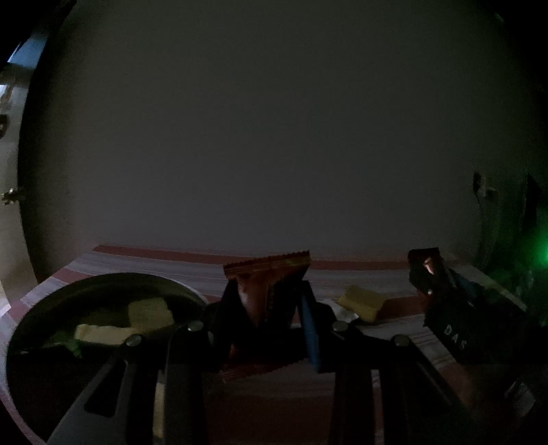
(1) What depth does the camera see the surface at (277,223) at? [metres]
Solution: Approx. 0.502 metres
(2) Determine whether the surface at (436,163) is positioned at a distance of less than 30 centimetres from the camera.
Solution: No
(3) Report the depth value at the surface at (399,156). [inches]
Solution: Approx. 17.3 inches
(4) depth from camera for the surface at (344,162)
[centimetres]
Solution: Approx. 44.6 centimetres
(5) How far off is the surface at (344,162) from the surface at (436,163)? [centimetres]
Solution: Approx. 30.4 centimetres
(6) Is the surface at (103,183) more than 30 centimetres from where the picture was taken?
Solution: Yes
